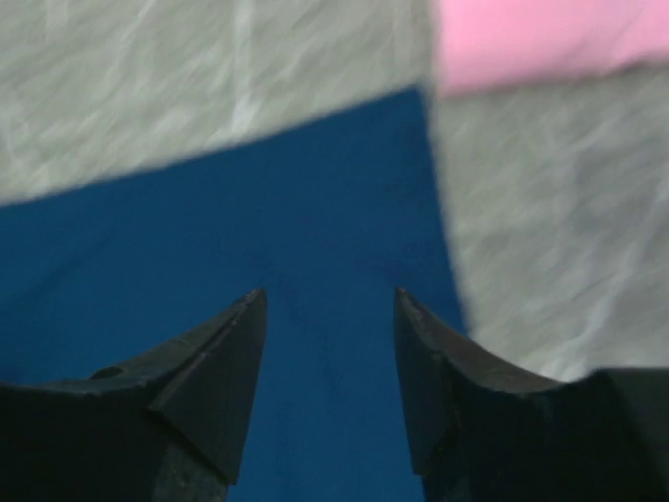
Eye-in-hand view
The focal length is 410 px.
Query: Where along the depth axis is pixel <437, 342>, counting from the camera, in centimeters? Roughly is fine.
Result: 9 centimeters
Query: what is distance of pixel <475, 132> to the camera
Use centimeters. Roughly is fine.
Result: 27 centimeters
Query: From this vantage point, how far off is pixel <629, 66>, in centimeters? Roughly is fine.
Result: 26 centimeters
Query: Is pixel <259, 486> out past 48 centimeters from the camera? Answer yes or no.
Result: no
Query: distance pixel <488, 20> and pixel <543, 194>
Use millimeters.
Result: 114 millimeters
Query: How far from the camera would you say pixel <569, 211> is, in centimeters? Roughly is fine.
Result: 27 centimeters
